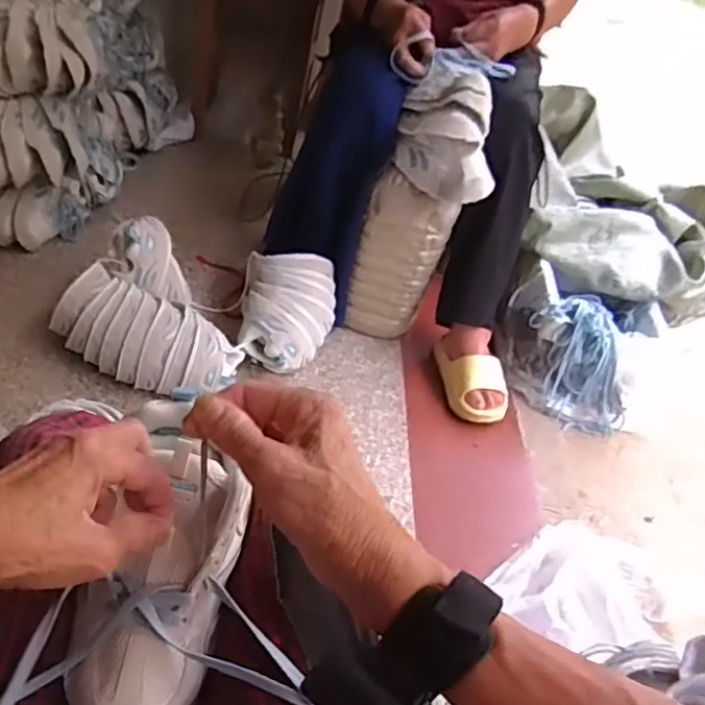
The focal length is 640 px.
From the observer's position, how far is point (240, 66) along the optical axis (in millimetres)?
1900

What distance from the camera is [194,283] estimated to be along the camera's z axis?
1.392 m

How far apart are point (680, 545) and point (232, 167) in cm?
136.3

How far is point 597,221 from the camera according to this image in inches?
58.69

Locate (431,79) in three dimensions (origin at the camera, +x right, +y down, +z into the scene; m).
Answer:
(0.105, -0.426, 1.219)

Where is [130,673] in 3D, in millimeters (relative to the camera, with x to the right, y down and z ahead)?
(-133, 194, 340)

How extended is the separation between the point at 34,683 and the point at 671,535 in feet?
3.892

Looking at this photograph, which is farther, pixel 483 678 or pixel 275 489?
pixel 275 489

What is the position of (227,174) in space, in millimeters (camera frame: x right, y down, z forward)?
(-348, -453, 1783)

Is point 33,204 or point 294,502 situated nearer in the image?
point 294,502

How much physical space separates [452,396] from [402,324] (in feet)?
0.656

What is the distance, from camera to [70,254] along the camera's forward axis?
140.3 centimetres

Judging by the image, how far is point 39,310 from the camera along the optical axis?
3.943ft

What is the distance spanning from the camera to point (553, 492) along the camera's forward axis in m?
1.147

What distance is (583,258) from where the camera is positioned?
144.5 cm

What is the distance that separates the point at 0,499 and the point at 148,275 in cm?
95.0

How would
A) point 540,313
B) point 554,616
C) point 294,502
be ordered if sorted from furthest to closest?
1. point 540,313
2. point 554,616
3. point 294,502

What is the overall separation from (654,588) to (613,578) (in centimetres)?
11.3

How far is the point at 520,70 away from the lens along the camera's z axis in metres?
1.337

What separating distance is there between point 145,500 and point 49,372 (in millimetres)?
900

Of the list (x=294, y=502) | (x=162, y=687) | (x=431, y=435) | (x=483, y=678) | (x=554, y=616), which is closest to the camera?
(x=483, y=678)

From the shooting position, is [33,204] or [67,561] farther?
[33,204]

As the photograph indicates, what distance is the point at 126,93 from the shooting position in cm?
167.3
